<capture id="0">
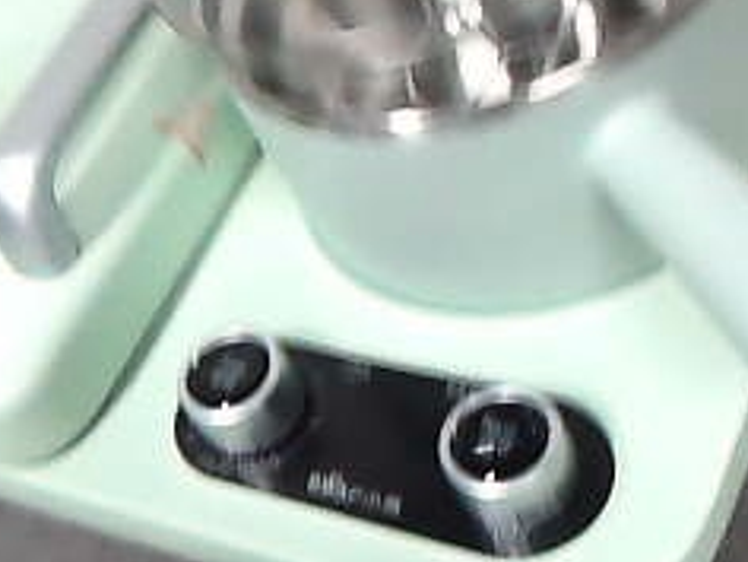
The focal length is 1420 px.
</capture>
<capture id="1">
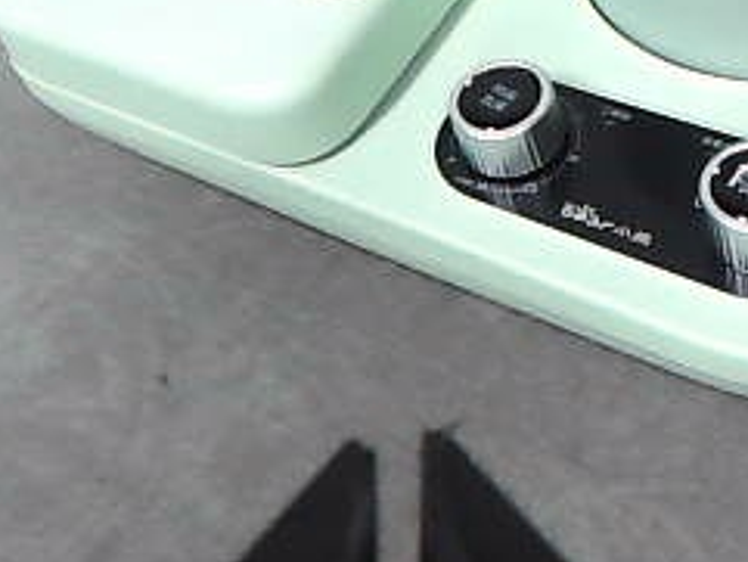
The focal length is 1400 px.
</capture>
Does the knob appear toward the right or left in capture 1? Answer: right
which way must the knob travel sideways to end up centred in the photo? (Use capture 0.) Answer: right
